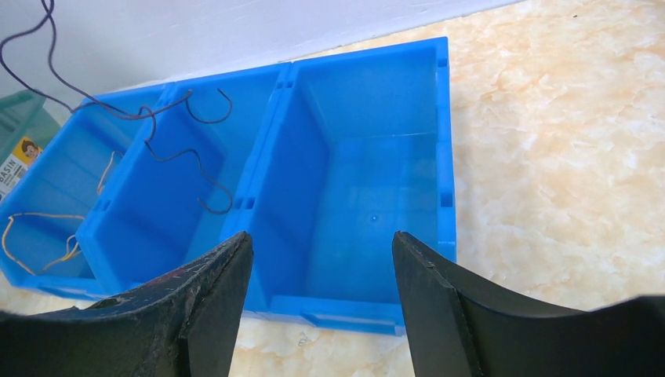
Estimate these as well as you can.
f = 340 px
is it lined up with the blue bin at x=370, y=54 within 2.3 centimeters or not no
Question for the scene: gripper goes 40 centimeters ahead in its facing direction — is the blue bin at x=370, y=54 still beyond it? no
